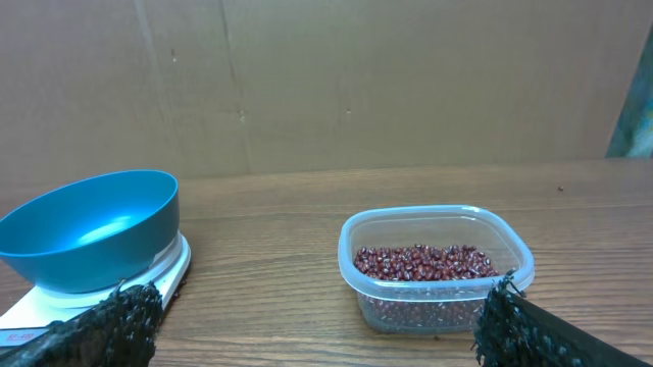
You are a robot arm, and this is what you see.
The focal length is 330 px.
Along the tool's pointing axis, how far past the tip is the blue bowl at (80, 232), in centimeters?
approximately 25.5 centimeters
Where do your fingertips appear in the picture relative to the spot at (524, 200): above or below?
below
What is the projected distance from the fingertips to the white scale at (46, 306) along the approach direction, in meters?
approximately 0.169 meters
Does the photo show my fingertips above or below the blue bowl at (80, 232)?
below
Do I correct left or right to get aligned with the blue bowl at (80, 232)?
left
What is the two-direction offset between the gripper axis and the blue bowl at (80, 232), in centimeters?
left 29.0 centimeters / down 14.5 centimeters
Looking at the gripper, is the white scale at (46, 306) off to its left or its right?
left
